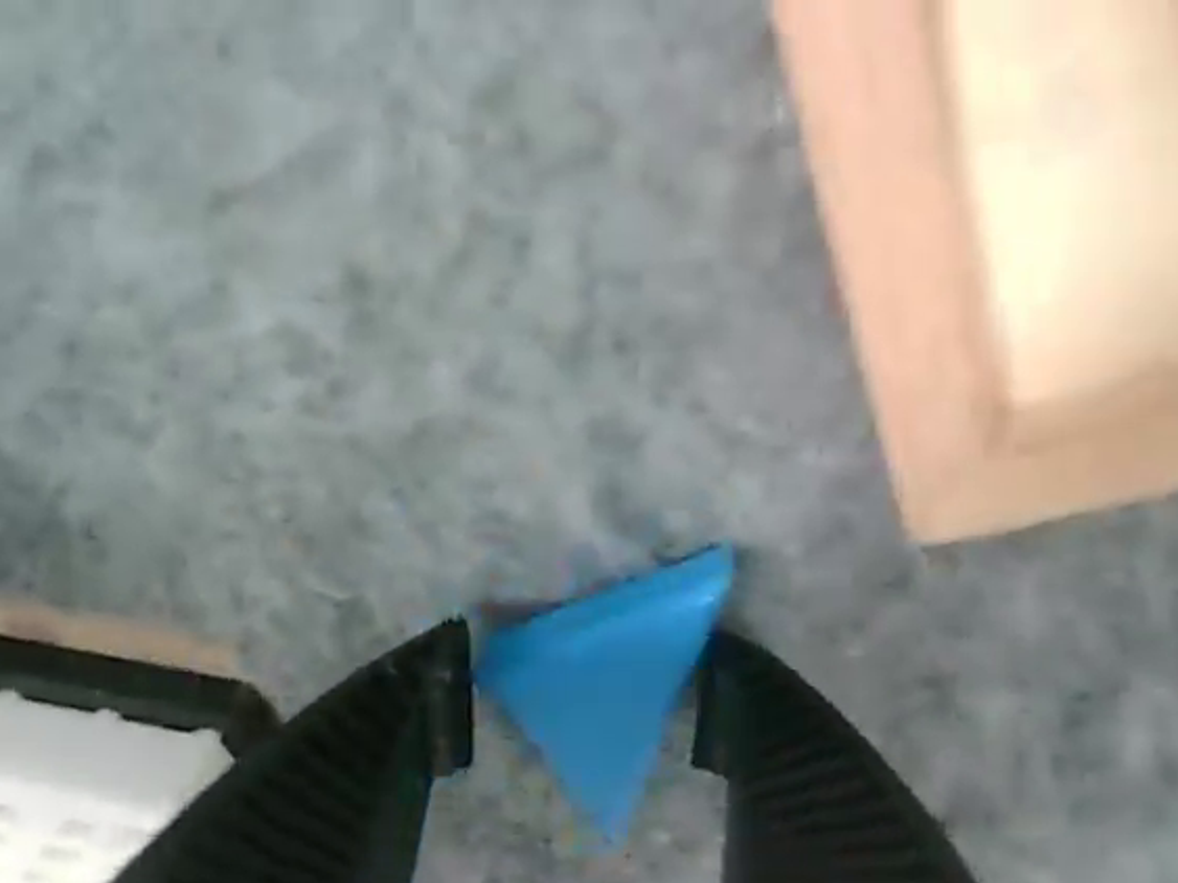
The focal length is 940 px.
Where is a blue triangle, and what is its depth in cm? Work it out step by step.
Location: (589, 674)
Opposite edges: (511, 625), (676, 697)
Apparent span = sqrt((676 - 511)**2 + (697 - 625)**2) = 180 px
True span ~ 2.2 cm
Depth = focal length * true span / apparent span = 940 * 2.2 / 180 = 11.5 cm
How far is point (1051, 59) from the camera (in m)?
0.08
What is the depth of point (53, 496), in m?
0.12
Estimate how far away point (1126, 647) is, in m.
0.11
